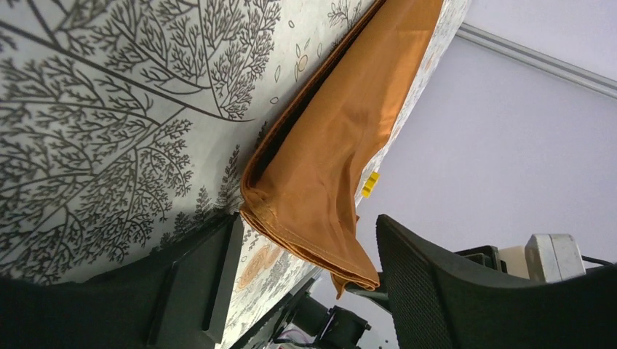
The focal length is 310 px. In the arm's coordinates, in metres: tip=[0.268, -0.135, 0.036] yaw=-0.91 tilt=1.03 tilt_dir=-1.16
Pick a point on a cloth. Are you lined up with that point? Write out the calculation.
Cloth: pixel (298, 207)
Spot straight below the gripper: (293, 209)
Error right in the image ~ 0.004 m
Error up in the image ~ -0.007 m
Image right, in the arm's axes = (cos(yaw), sin(yaw)) = (cos(-0.91), sin(-0.91)) = (0.614, -0.790)
Image up, in the arm's axes = (-sin(yaw), cos(yaw)) = (0.790, 0.614)
Move = error right * image right + error up * image up = 0.004 * (0.614, -0.790) + (-0.007) * (0.790, 0.614) = (-0.003, -0.007) m
New position = tip + move = (0.268, -0.135) + (-0.003, -0.007) = (0.265, -0.142) m
Length of the move = sqrt((-0.003)**2 + (-0.007)**2) = 0.008 m
Lined up (within 0.02 m)? 0.008 < 0.02, so yes
